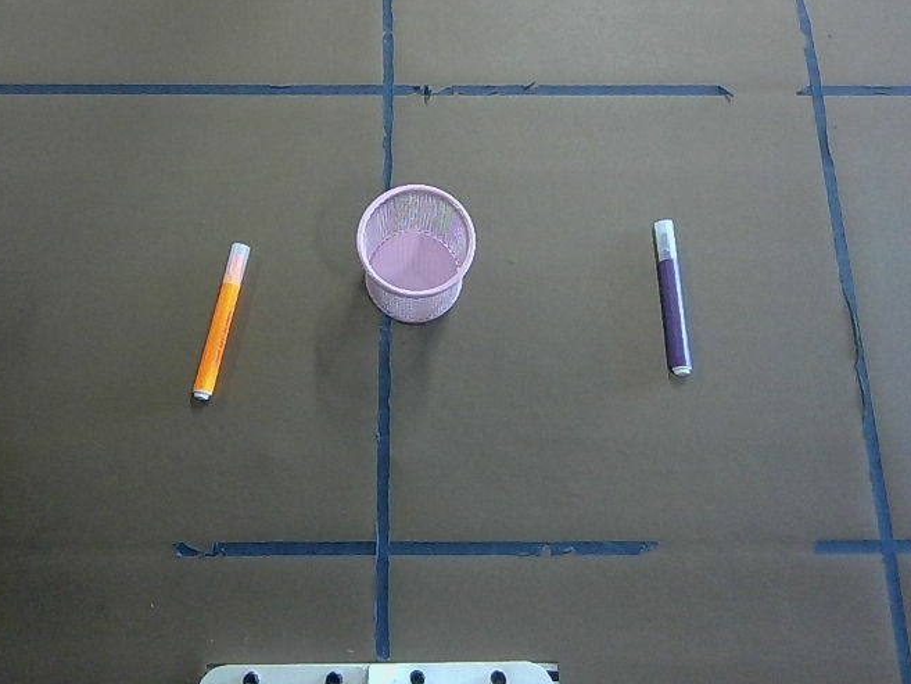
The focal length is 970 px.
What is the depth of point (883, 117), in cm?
89.3
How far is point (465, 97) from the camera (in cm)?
90.1
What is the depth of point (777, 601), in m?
0.746
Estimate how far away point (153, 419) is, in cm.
79.1
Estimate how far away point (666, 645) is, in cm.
73.4
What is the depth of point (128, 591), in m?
0.741
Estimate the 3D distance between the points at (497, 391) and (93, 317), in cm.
34.6
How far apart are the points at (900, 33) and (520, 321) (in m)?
0.470
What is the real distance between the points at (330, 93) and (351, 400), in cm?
28.2
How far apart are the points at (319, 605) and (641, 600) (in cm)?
24.7
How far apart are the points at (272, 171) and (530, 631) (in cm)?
43.4
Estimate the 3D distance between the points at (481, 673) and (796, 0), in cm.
66.9
